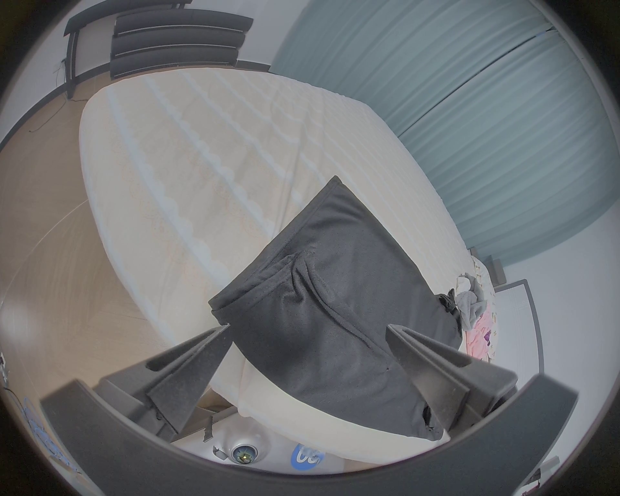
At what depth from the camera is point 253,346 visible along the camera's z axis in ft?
0.446

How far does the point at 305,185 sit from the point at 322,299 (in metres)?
0.171

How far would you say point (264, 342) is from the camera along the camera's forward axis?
14.2 cm

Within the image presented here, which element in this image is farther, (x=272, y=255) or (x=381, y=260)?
(x=381, y=260)

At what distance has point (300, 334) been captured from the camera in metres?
0.162

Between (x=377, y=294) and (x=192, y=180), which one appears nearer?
(x=192, y=180)

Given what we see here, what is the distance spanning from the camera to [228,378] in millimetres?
120

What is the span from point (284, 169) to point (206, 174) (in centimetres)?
11.5

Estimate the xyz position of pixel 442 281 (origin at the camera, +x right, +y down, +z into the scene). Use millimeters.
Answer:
(422, 107, 441)

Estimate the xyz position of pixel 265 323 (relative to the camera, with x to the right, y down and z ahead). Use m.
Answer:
(-0.042, 0.072, 0.149)

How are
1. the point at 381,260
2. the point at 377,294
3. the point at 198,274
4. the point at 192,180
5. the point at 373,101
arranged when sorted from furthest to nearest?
the point at 373,101 > the point at 381,260 > the point at 377,294 > the point at 192,180 > the point at 198,274

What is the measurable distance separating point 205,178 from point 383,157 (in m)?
0.594

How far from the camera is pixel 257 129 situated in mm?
244

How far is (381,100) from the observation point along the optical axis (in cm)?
108.0

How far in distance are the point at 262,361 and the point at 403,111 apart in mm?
1752

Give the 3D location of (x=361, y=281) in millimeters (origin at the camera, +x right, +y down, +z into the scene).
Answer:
(77, 51, 239)

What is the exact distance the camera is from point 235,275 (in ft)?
0.507

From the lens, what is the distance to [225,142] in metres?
0.198

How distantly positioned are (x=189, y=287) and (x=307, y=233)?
0.483 feet

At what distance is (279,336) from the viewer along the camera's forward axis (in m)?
0.150

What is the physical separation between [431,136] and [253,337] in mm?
1711

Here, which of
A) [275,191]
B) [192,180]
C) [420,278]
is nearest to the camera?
[192,180]

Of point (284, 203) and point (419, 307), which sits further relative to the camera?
point (419, 307)
